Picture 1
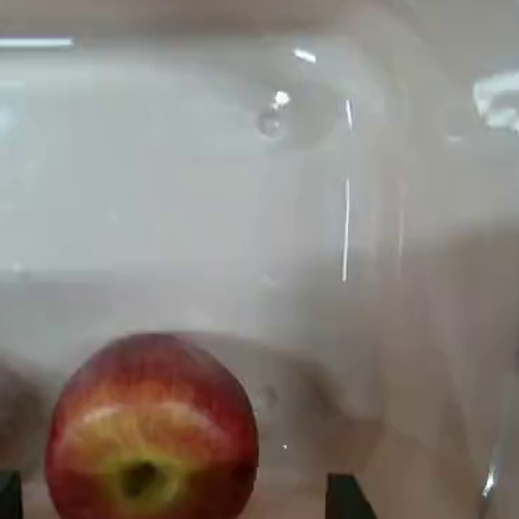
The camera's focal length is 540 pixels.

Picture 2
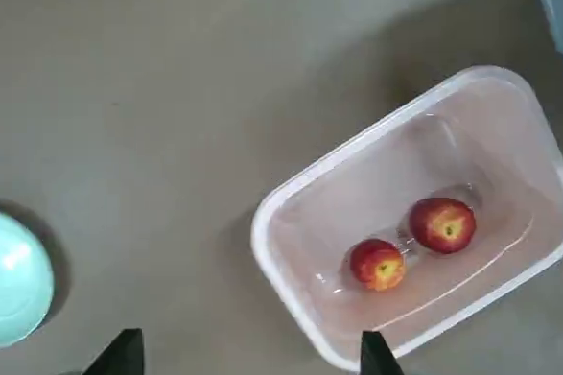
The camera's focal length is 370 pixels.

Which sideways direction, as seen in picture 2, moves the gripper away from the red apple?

left

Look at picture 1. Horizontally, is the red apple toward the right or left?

left

